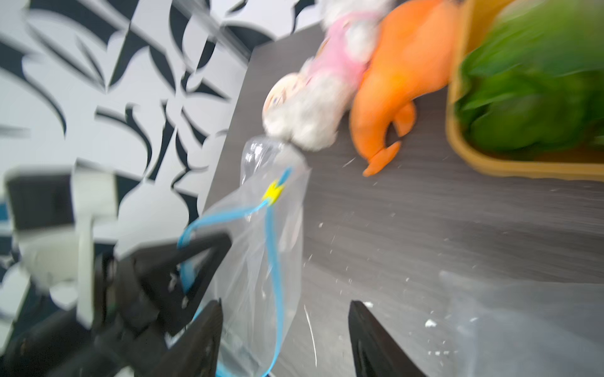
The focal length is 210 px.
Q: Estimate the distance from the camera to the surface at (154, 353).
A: Its depth is about 14.3 cm.
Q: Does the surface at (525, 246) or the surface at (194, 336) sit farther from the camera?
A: The surface at (525, 246), it's more distant.
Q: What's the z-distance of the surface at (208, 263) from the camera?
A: It's roughly 20.0 cm from the lens.
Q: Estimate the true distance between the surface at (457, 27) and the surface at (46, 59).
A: I get 69.9 cm.
